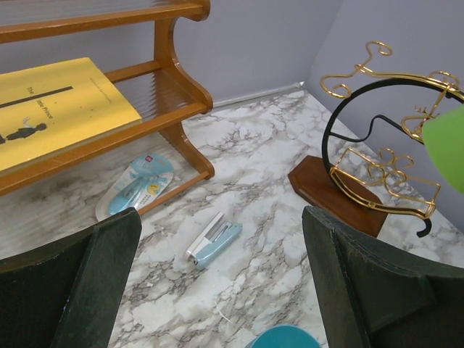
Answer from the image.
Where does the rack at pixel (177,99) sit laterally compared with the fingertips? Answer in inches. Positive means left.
+3.3
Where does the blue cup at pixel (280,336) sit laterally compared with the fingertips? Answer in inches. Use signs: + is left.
-2.1
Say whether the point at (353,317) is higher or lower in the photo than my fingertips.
lower
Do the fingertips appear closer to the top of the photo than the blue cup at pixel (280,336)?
yes
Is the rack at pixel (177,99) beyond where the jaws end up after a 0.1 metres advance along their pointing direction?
yes
